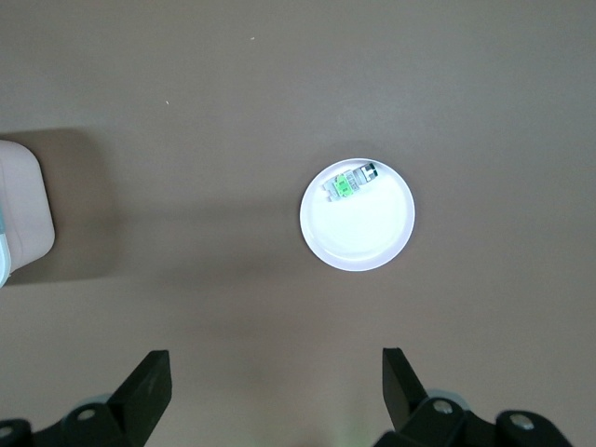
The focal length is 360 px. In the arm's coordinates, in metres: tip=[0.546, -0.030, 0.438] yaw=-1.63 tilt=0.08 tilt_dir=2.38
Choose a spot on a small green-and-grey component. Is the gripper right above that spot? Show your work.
Small green-and-grey component: pixel (345, 185)
Going straight down, the gripper lands at: (304, 214)
Gap right in the image ≈ 0.063 m
Gap up in the image ≈ 0.047 m
Image right, in the arm's axes = (cos(yaw), sin(yaw)) = (cos(-1.63), sin(-1.63)) = (-0.059, -0.998)
Image up, in the arm's axes = (-sin(yaw), cos(yaw)) = (0.998, -0.059)
Move = gap right × image right + gap up × image up = 0.063 × (-0.059, -0.998) + 0.047 × (0.998, -0.059) = (0.043, -0.066) m
Goal = tip + move = (0.546, -0.030) + (0.043, -0.066) = (0.589, -0.096) m
Distance to move = √(0.043² + (-0.066)²) = 0.079 m
Lined up (within 0.02 m)? 0.079 ≥ 0.02, so no
